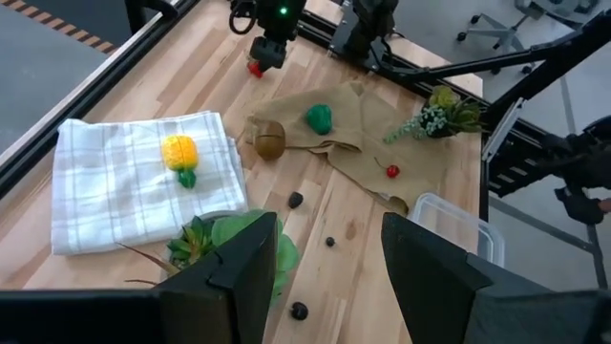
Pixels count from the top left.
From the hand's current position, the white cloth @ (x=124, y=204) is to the left.
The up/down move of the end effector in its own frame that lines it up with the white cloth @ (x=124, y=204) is 5.0 inches down.
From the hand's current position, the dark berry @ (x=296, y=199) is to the left.
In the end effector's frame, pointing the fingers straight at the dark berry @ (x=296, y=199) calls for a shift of 1.2 inches left and 6.2 inches down.
